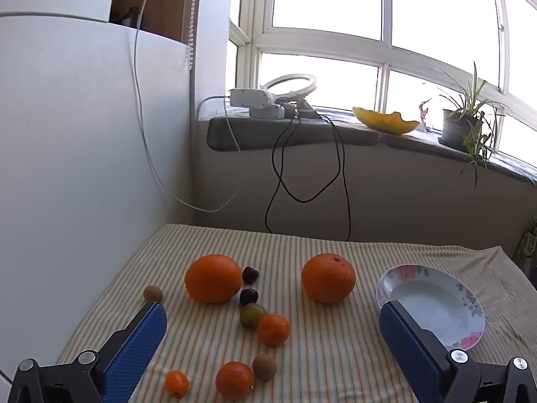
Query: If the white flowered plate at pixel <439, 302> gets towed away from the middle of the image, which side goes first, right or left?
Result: Right
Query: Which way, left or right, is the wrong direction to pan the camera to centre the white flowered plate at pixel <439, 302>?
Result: Left
